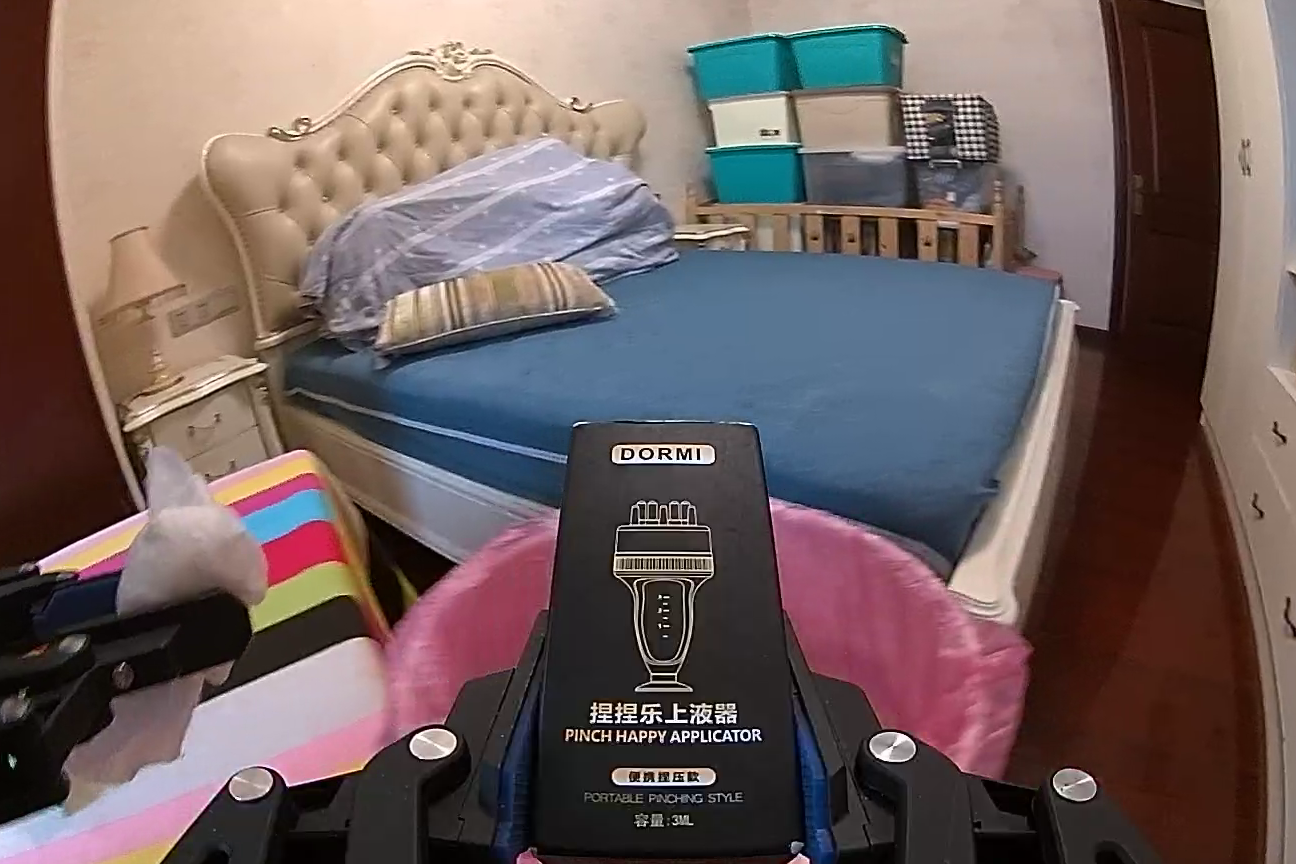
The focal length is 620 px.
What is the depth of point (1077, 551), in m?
1.370
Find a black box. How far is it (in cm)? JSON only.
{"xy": [665, 754], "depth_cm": 7.7}
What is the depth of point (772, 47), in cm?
259.1
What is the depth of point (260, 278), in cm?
160.2
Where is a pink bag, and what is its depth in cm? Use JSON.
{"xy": [876, 619], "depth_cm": 28.5}
